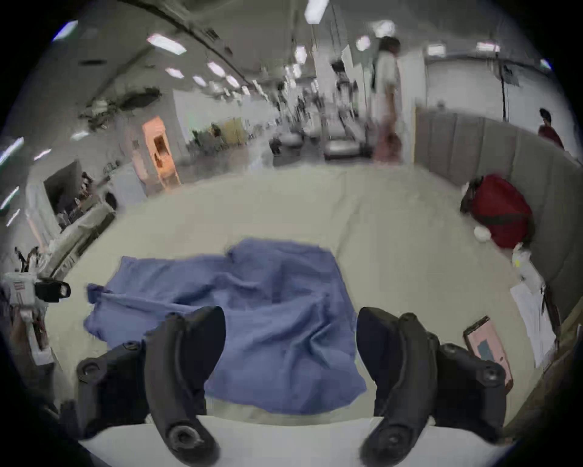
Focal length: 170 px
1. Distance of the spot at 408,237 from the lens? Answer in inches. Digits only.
13.9
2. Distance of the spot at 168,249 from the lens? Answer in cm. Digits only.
43.6
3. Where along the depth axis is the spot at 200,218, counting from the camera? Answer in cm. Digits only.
56.8
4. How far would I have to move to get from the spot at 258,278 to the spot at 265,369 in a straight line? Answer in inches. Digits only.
5.8
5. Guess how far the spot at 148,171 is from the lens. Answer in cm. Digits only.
549.5
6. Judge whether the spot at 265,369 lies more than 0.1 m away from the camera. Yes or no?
yes
